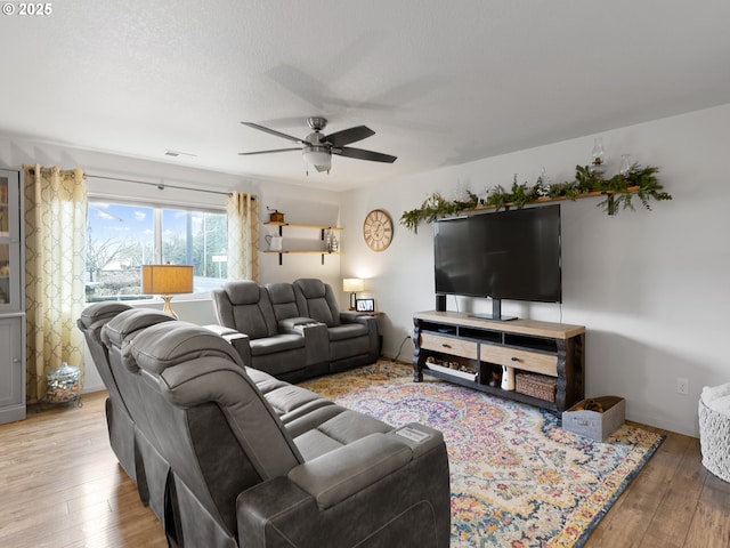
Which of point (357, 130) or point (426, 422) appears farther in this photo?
point (426, 422)

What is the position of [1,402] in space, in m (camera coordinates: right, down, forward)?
(-2.97, 1.05, 3.19)

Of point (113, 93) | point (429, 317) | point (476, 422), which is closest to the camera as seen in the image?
point (113, 93)

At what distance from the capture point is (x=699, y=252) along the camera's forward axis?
2902mm

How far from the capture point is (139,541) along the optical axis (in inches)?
72.3

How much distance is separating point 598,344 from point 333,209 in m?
3.98

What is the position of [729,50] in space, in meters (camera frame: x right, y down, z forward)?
(1.94, -1.19, 2.08)

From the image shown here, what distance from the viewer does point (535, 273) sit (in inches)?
139

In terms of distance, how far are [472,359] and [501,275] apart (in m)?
0.85

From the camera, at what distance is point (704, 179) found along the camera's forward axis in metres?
2.88

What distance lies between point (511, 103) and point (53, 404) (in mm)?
4661

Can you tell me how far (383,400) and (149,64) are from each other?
10.3 feet

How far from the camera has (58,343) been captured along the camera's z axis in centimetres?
371

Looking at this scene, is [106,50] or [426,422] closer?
[106,50]

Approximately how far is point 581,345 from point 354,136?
8.52 feet

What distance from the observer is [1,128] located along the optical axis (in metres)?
3.32

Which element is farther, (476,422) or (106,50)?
(476,422)

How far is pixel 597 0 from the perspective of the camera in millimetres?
1689

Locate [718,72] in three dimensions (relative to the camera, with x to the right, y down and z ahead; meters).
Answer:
(2.10, -1.20, 2.32)

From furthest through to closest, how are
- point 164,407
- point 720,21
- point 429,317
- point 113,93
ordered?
point 429,317
point 113,93
point 720,21
point 164,407

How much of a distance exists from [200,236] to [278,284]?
44.7 inches

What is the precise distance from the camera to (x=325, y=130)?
330 centimetres

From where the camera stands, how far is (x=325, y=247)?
592 centimetres
